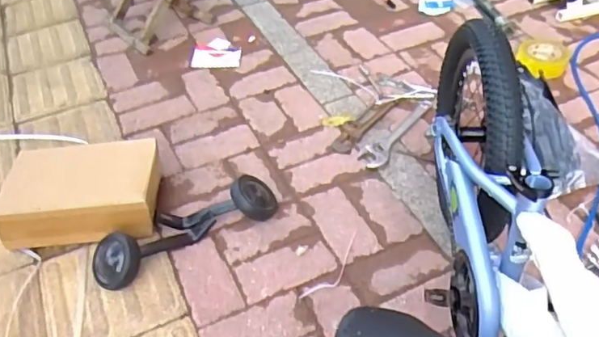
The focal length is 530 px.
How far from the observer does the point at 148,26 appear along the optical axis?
1.779 meters

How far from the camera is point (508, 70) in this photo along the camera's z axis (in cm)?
83.3

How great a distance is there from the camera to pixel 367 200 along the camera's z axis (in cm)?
118.9

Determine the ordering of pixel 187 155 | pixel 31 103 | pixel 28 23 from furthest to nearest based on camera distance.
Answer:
pixel 28 23, pixel 31 103, pixel 187 155

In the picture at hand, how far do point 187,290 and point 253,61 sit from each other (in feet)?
2.693

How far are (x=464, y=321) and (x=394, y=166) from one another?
1.728ft

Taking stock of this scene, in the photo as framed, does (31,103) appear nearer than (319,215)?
No

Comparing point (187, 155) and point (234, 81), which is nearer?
point (187, 155)

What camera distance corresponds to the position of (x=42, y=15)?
6.614ft

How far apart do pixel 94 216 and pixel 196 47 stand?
77.7 centimetres

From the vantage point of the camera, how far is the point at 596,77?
1.472m

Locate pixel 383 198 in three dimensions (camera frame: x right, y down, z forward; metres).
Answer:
(0.188, 0.067, 1.192)

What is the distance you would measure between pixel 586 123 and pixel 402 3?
2.495 ft

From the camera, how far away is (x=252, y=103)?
58.31 inches

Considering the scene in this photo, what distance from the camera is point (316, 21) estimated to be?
177.8cm

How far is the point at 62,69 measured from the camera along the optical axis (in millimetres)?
1684

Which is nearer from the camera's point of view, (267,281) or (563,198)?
(267,281)

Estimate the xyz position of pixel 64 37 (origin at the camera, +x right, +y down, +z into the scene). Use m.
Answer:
(-0.818, -0.455, 1.832)

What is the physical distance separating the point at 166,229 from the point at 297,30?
0.875 m

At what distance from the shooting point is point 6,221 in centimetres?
114.0

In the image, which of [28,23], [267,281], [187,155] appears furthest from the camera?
[28,23]

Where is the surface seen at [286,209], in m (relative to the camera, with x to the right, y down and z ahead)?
(-0.029, 0.091, 1.174)

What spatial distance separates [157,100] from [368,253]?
2.560 feet
